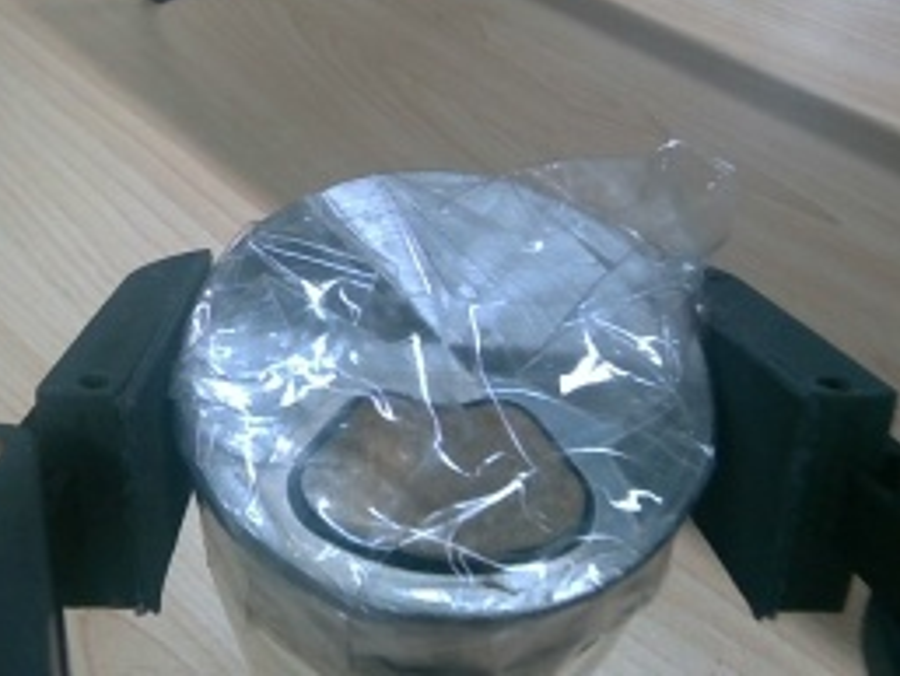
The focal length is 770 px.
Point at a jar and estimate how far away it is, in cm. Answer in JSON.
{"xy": [457, 362], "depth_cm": 8.5}
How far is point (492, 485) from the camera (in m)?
0.076
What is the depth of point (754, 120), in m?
0.426
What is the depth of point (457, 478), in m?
0.077
